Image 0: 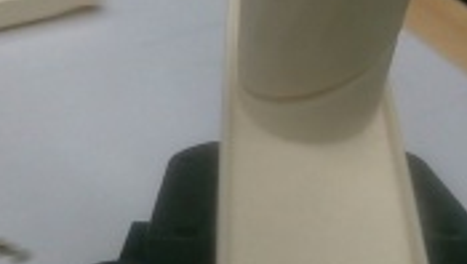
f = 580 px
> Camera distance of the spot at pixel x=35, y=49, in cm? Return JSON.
{"answer_cm": 31}
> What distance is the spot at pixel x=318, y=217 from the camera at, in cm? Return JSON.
{"answer_cm": 8}
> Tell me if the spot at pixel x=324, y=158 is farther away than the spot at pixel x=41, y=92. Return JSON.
{"answer": false}
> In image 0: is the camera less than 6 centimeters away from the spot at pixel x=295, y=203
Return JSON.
{"answer": false}
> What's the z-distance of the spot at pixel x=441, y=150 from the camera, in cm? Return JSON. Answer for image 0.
{"answer_cm": 29}
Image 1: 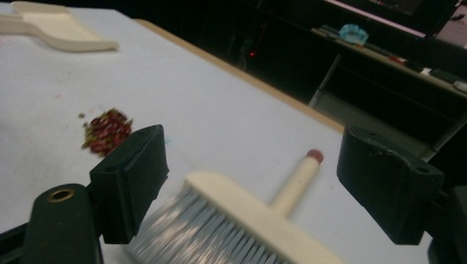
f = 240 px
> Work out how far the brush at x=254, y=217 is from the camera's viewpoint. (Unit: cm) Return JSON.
{"answer_cm": 19}
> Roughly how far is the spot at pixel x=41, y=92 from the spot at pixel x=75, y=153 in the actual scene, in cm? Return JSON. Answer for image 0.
{"answer_cm": 5}
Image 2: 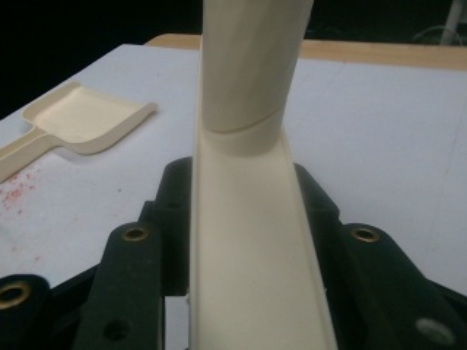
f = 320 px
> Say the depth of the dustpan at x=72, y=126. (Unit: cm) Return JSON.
{"answer_cm": 37}
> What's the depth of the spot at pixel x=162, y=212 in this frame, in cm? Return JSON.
{"answer_cm": 8}
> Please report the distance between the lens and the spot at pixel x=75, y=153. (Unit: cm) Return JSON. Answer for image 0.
{"answer_cm": 26}
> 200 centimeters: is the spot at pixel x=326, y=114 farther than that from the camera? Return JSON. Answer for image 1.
{"answer": false}
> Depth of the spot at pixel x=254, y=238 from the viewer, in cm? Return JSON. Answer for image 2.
{"answer_cm": 8}
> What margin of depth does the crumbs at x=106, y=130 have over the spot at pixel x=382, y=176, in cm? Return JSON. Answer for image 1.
{"answer_cm": 17}
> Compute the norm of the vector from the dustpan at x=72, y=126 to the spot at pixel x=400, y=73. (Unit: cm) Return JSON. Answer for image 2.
{"answer_cm": 37}
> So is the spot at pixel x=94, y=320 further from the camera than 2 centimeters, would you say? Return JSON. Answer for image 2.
{"answer": true}
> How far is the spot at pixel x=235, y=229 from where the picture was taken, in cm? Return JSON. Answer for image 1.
{"answer_cm": 19}
